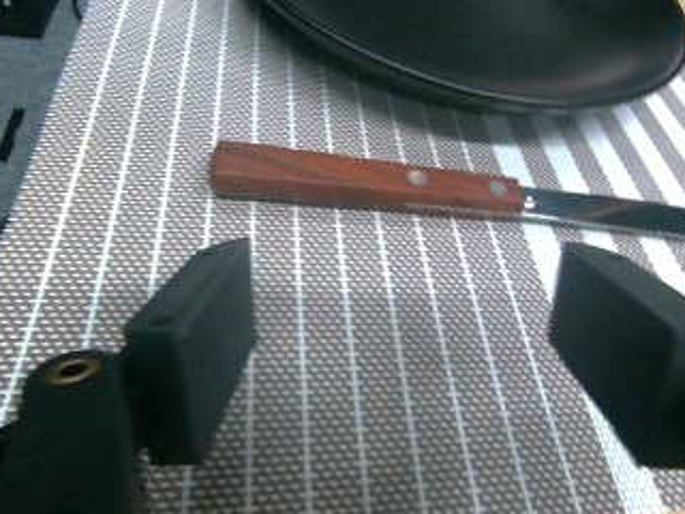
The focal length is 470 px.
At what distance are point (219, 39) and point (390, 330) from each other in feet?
0.45

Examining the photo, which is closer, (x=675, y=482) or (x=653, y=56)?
(x=675, y=482)

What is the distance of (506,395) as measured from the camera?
0.12 m

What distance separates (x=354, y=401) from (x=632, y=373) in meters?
0.06

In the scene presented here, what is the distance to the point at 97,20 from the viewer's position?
7.20 inches

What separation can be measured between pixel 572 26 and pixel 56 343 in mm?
250

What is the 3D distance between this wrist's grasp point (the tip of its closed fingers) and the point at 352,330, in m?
0.02

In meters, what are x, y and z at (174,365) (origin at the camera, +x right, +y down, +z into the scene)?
(-0.024, 0.015, 0.066)

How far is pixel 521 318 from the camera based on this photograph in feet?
0.45

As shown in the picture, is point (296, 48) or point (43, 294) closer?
point (43, 294)

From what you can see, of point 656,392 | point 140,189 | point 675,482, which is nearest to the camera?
point 656,392

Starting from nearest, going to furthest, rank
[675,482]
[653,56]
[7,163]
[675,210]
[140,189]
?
[675,482]
[140,189]
[675,210]
[653,56]
[7,163]

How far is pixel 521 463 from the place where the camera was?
4.47 inches

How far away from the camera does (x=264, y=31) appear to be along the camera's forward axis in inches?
7.70

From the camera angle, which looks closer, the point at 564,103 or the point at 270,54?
the point at 564,103

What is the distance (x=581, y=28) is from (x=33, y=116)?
108.9 centimetres

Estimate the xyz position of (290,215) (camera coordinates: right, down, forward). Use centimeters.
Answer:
(-1.6, -1.3, 14.6)

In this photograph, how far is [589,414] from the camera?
12.3 cm

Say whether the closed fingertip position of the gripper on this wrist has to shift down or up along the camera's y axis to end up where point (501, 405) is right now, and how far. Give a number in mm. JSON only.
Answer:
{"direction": "down", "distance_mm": 32}

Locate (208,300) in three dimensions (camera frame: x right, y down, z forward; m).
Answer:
(-0.021, 0.007, 0.075)

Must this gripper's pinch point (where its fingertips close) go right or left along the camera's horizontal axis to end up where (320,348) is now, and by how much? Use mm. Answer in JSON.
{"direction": "left", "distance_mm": 20}

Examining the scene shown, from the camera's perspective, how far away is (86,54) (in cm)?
17.2

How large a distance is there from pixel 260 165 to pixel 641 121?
175 millimetres

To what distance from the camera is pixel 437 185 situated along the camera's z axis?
15.1 cm

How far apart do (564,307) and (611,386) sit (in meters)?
0.02

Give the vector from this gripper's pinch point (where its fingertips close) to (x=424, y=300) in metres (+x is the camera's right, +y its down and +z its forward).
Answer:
(0.010, 0.005, 0.023)

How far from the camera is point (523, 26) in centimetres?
21.7
